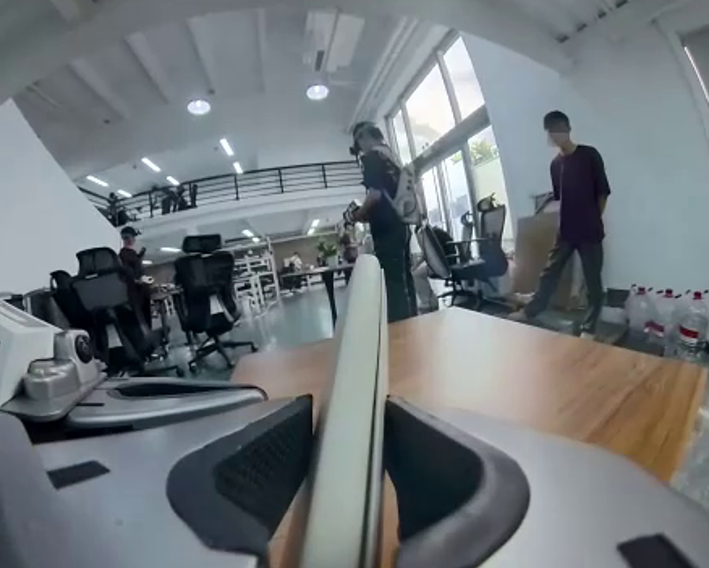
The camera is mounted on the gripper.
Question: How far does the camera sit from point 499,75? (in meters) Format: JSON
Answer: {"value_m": 2.19}

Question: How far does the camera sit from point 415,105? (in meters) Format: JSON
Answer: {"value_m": 4.46}

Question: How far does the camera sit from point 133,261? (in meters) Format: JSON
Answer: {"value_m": 2.47}

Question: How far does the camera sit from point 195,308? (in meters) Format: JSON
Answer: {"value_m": 1.83}

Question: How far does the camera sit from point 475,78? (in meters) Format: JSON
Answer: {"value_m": 2.83}

